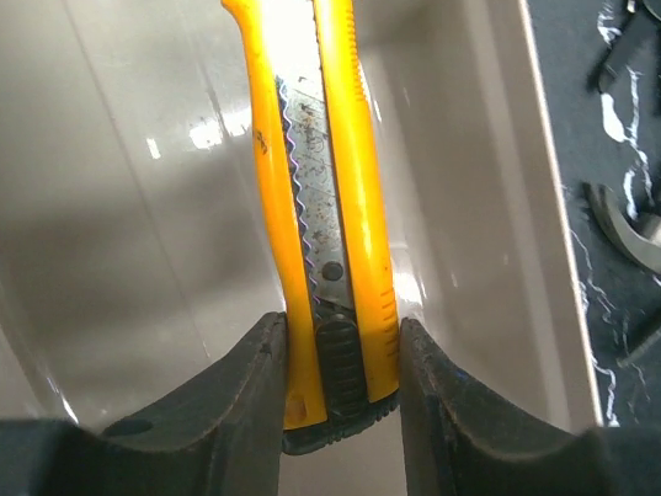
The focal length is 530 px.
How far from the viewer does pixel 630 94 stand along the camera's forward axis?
253mm

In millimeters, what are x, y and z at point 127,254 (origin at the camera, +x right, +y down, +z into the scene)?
(-90, 3, 239)

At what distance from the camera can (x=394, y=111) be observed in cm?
24.0

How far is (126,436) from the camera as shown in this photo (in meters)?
0.069

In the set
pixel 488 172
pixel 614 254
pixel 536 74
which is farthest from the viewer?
pixel 614 254

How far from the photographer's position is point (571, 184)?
257 mm

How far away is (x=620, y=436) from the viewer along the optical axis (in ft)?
0.112

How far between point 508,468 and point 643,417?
0.980 feet

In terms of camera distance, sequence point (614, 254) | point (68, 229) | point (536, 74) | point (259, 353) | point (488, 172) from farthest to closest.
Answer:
1. point (614, 254)
2. point (68, 229)
3. point (488, 172)
4. point (536, 74)
5. point (259, 353)

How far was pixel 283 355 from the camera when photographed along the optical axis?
0.421ft

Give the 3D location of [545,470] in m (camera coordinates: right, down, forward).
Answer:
(0.018, 0.018, 0.042)

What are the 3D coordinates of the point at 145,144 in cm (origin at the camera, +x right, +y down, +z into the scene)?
(-7.8, -4.4, 23.1)

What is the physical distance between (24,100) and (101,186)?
0.146ft

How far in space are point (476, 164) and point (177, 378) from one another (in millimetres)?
168

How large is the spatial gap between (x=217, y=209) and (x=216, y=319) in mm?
51

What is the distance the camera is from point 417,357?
0.358ft

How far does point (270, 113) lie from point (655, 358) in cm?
26.4

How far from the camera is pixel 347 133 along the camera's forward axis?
126 millimetres

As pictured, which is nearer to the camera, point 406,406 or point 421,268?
point 406,406

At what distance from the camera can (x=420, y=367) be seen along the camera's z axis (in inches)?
4.08

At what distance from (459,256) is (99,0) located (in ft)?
0.584

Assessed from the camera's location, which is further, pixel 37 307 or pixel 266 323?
pixel 37 307

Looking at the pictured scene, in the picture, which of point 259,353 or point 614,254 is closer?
point 259,353
